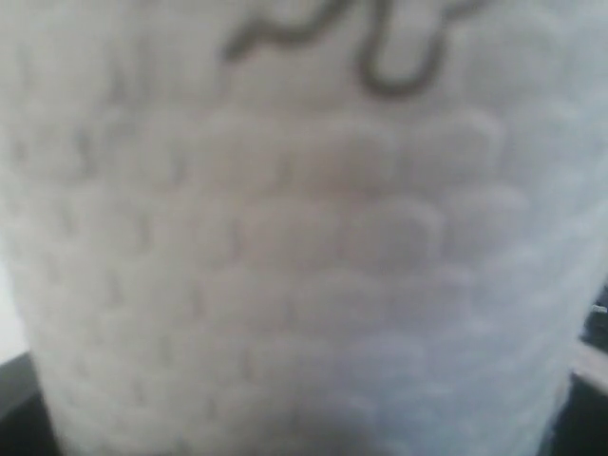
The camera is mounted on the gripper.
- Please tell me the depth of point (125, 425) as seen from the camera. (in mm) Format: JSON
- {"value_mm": 56}
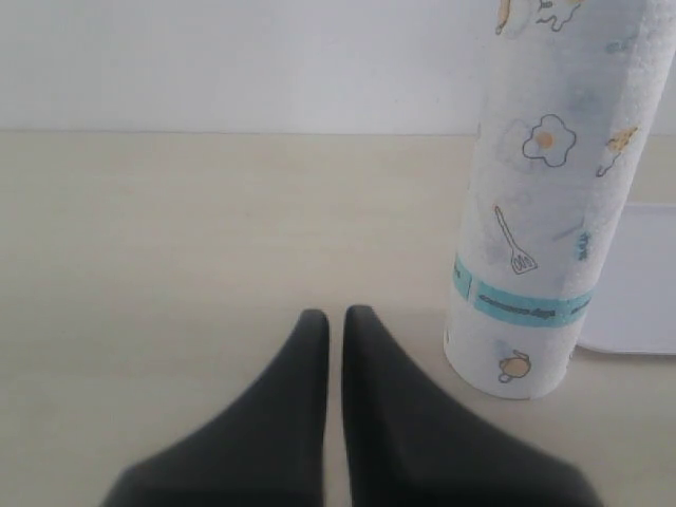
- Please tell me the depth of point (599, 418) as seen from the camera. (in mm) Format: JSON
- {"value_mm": 315}
